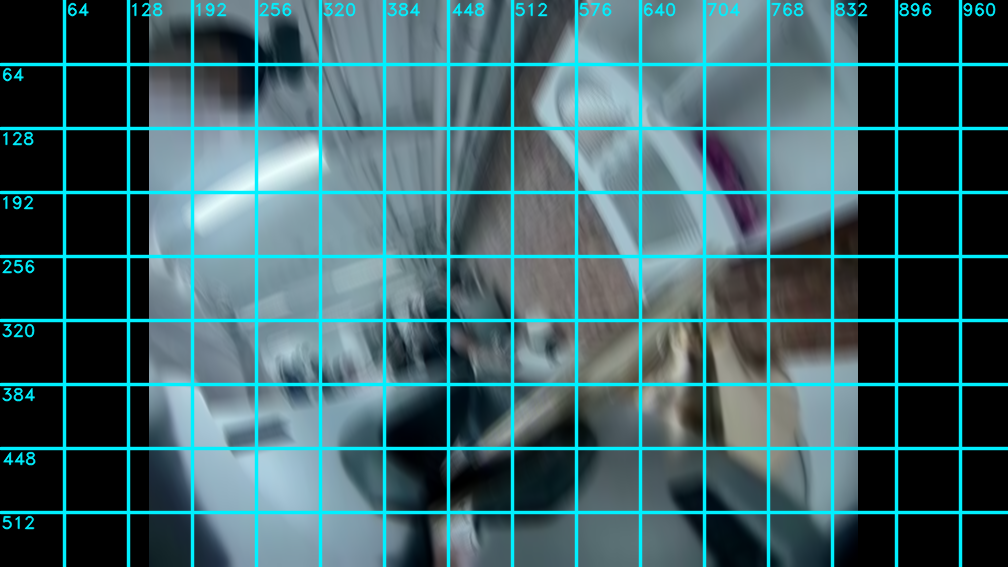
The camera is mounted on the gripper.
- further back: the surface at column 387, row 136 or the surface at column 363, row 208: The surface at column 363, row 208.
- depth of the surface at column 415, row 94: 109.0 cm.
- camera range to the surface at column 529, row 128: 106.9 cm.
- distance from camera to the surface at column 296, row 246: 198.5 cm.
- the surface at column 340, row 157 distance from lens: 105.0 cm.
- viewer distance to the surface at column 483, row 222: 237.4 cm.
